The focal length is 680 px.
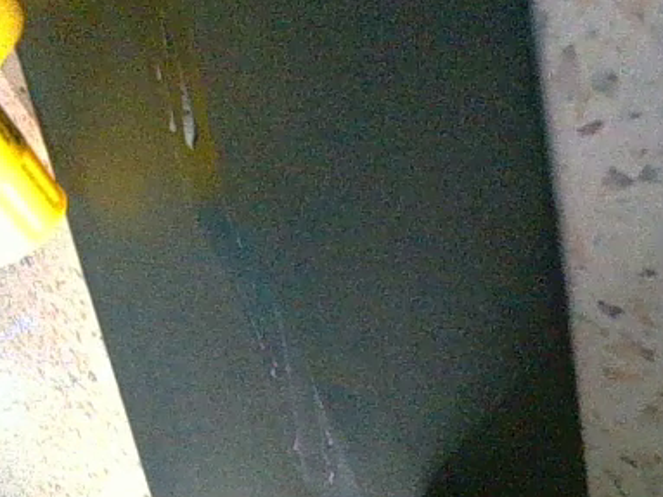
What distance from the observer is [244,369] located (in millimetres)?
120

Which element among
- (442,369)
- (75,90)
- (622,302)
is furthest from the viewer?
(75,90)

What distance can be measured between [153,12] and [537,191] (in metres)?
0.069

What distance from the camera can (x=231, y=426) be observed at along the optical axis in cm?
13.2

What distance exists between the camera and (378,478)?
0.097 meters

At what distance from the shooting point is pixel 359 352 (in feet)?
0.300

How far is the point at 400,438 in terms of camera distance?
9.0 centimetres

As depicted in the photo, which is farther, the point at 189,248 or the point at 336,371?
the point at 189,248

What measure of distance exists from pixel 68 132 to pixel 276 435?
0.076 m

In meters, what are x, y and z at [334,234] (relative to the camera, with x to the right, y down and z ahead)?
(0.001, -0.002, 0.088)

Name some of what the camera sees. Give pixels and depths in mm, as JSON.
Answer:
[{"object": "envelope", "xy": [329, 129], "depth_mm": 82}]

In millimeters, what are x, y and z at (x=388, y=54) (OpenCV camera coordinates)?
(6, -19, 69)

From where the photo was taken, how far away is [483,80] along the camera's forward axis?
0.201ft

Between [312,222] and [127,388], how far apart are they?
0.332ft

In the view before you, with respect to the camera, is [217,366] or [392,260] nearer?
[392,260]

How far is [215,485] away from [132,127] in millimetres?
78

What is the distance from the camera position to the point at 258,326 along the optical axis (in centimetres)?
11.1

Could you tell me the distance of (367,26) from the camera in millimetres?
70
